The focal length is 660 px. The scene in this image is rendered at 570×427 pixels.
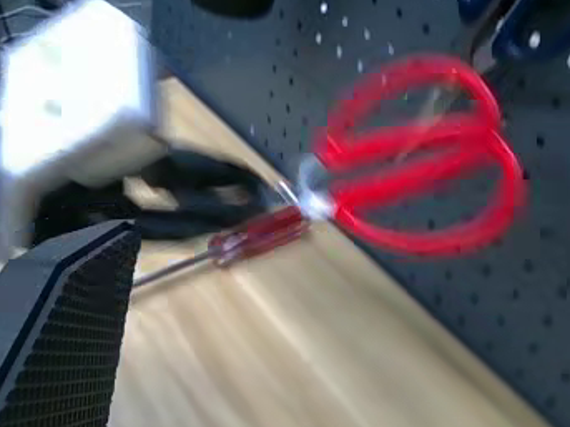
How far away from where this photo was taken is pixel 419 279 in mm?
444

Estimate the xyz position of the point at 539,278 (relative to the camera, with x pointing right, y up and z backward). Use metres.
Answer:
(0.140, -0.035, -0.359)

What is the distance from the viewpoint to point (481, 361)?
418 mm

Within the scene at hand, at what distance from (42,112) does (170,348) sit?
0.222 metres

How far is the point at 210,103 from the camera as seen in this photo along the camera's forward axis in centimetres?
62.3

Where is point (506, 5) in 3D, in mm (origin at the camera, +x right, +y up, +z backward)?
(104, 98, -302)

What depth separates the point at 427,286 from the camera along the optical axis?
439mm

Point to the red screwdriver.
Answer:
[235,245]

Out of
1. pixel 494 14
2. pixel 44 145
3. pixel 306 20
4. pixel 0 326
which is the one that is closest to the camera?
pixel 0 326

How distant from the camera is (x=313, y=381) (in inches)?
15.34

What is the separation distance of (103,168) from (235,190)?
3.34 inches

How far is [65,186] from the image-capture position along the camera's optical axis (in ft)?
0.756

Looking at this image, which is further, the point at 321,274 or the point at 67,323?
the point at 321,274

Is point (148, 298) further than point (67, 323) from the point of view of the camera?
Yes

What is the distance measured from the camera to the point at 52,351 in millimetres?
72

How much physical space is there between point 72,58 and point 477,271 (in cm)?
28.1

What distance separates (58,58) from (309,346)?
25.9 centimetres

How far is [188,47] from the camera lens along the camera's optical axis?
0.629 m
